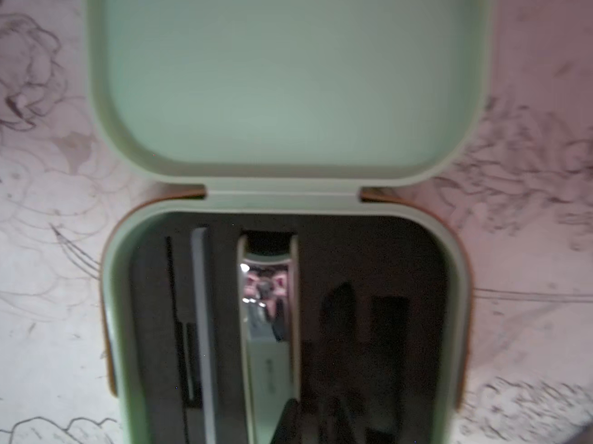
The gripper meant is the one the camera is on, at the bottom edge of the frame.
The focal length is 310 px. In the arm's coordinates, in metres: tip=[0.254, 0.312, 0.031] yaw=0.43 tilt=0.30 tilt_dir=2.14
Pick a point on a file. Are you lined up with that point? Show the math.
File: at (206, 353)
Where the gripper would land: (315, 399)
Offset right in the picture ≈ -0.035 m
Offset up in the picture ≈ 0.018 m
Picture right, in the arm's axes = (cos(yaw), sin(yaw)) = (cos(0.43), sin(0.43)) = (0.909, 0.417)
Picture up, in the arm's axes = (-sin(yaw), cos(yaw)) = (-0.417, 0.909)
Move = offset right · picture right + offset up · picture up = -0.035 · (0.909, 0.417) + 0.018 · (-0.417, 0.909) = (-0.039, 0.002) m
Goal = tip + move = (0.254, 0.312) + (-0.039, 0.002) = (0.215, 0.314) m
Length of the move = √((-0.039)² + 0.002²) = 0.039 m
Lined up (within 0.02 m)? 0.039 ≥ 0.02, so no
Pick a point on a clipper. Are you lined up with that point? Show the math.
Clipper: at (270, 353)
Where the gripper would land: (315, 399)
Offset right in the picture ≈ -0.015 m
Offset up in the picture ≈ 0.019 m
Picture right, in the arm's axes = (cos(yaw), sin(yaw)) = (cos(0.43), sin(0.43)) = (0.909, 0.417)
Picture up, in the arm's axes = (-sin(yaw), cos(yaw)) = (-0.417, 0.909)
Move = offset right · picture right + offset up · picture up = -0.015 · (0.909, 0.417) + 0.019 · (-0.417, 0.909) = (-0.022, 0.011) m
Goal = tip + move = (0.254, 0.312) + (-0.022, 0.011) = (0.232, 0.323) m
Length of the move = √((-0.022)² + 0.011²) = 0.025 m
Lined up (within 0.02 m)? 0.025 ≥ 0.02, so no
